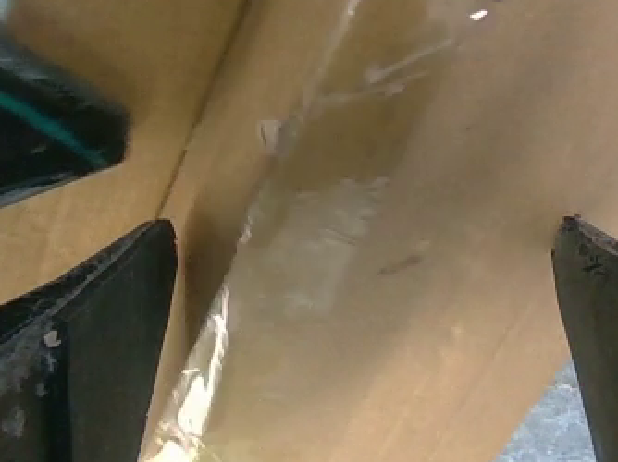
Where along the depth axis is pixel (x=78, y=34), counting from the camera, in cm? 13.3 centimeters
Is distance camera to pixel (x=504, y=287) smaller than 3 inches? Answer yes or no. no
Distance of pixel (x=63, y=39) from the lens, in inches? 5.2 inches
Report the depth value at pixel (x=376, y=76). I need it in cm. 11.2 centimeters
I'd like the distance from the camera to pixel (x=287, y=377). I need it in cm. 14.5 centimeters
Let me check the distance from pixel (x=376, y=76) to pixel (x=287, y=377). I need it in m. 0.064 meters
